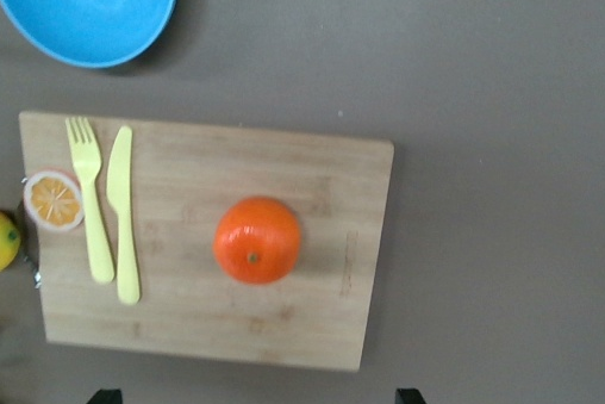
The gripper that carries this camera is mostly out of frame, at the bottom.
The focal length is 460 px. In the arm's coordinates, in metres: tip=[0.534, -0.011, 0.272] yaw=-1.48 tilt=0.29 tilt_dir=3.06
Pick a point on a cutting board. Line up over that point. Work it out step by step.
Cutting board: pixel (305, 319)
Where the gripper would land: (292, 183)
Offset right in the picture: about 0.010 m
Offset up in the picture: about -0.142 m
Picture right, in the arm's axes = (cos(yaw), sin(yaw)) = (cos(-1.48), sin(-1.48)) = (0.091, -0.996)
Picture up, in the arm's axes = (-sin(yaw), cos(yaw)) = (0.996, 0.091)
Move = offset right * picture right + offset up * picture up = 0.010 * (0.091, -0.996) + (-0.142) * (0.996, 0.091) = (-0.141, -0.023) m
Target = tip + move = (0.534, -0.011) + (-0.141, -0.023) = (0.393, -0.034) m
Length of the move = sqrt((-0.141)^2 + (-0.023)^2) = 0.143 m
Lined up to begin with (within 0.02 m)? 0.143 >= 0.02, so no
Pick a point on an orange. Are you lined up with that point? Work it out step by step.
Orange: pixel (257, 237)
Where the gripper would land: (292, 183)
Offset right in the picture: about -0.027 m
Offset up in the picture: about -0.030 m
Picture right, in the arm's axes = (cos(yaw), sin(yaw)) = (cos(-1.48), sin(-1.48)) = (0.091, -0.996)
Picture up, in the arm's axes = (-sin(yaw), cos(yaw)) = (0.996, 0.091)
Move = offset right * picture right + offset up * picture up = -0.027 * (0.091, -0.996) + (-0.030) * (0.996, 0.091) = (-0.032, 0.024) m
Target = tip + move = (0.534, -0.011) + (-0.032, 0.024) = (0.502, 0.013) m
Length of the move = sqrt((-0.032)^2 + 0.024^2) = 0.040 m
Lined up (within 0.02 m)? 0.040 >= 0.02, so no
